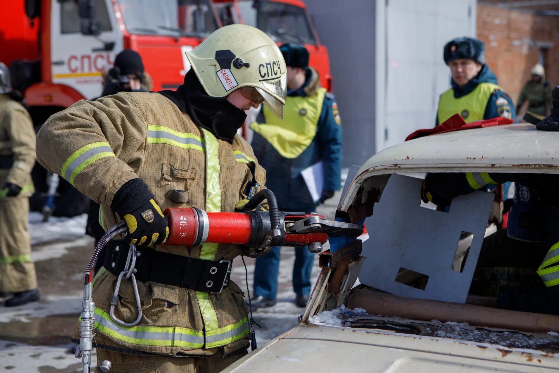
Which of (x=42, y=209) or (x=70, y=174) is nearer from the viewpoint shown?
(x=70, y=174)

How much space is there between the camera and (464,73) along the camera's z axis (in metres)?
4.35

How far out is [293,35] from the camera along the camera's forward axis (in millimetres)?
8641

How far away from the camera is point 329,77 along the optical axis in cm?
874

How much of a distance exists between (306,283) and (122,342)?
103 inches

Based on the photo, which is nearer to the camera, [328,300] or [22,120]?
[328,300]

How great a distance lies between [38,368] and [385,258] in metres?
2.16

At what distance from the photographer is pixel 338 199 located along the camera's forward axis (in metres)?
8.66

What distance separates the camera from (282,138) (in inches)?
169

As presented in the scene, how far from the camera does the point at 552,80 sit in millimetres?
19312

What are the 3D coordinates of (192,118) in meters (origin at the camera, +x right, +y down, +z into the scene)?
(-0.30, -0.24, 2.10)

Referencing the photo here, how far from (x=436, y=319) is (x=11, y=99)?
12.1ft

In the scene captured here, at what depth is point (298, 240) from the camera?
6.81ft

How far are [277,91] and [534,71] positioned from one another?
36.7 feet

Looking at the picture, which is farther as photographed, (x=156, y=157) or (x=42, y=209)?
(x=42, y=209)

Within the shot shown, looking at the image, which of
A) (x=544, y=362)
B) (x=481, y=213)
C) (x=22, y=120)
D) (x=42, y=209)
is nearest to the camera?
(x=544, y=362)

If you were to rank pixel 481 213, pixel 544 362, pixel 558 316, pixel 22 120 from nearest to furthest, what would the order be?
pixel 544 362
pixel 558 316
pixel 481 213
pixel 22 120

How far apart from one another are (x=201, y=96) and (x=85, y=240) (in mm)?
5034

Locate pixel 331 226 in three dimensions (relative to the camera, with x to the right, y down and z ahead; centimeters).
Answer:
(18, 14, 202)

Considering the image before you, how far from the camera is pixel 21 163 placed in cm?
440

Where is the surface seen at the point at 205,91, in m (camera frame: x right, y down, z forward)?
(-0.26, -0.33, 2.10)

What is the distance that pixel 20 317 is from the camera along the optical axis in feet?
13.9

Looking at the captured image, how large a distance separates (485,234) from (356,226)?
126cm
